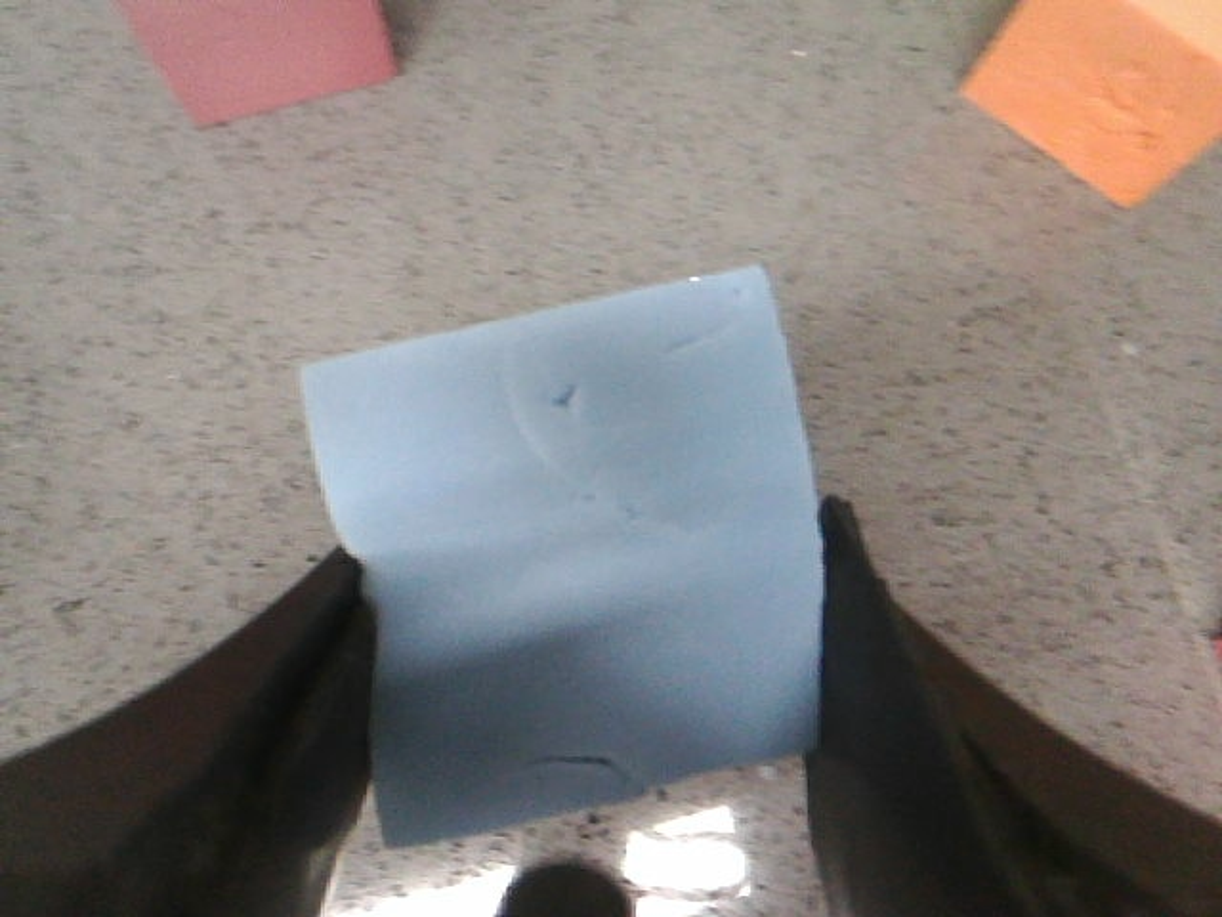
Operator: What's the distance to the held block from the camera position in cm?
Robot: 10.7 cm
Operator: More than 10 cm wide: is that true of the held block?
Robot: nope
